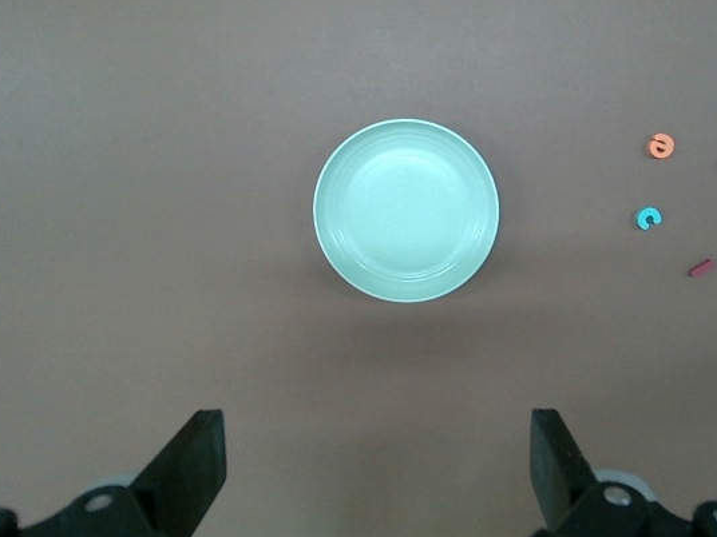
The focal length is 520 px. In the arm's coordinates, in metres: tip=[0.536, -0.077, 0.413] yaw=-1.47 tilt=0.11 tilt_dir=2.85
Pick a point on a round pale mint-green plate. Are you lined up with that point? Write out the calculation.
Round pale mint-green plate: pixel (405, 206)
Where the gripper would land: (419, 210)
Offset right in the image ≈ -0.015 m
Offset up in the image ≈ 0.004 m
Image right, in the arm's axes = (cos(yaw), sin(yaw)) = (cos(-1.47), sin(-1.47)) = (0.101, -0.995)
Image up, in the arm's axes = (-sin(yaw), cos(yaw)) = (0.995, 0.101)
Move = offset right * image right + offset up * image up = -0.015 * (0.101, -0.995) + 0.004 * (0.995, 0.101) = (0.002, 0.015) m
Target = tip + move = (0.536, -0.077) + (0.002, 0.015) = (0.538, -0.062) m
Length of the move = sqrt(0.002^2 + 0.015^2) = 0.015 m
Lined up (within 0.02 m)? 0.015 < 0.02, so yes
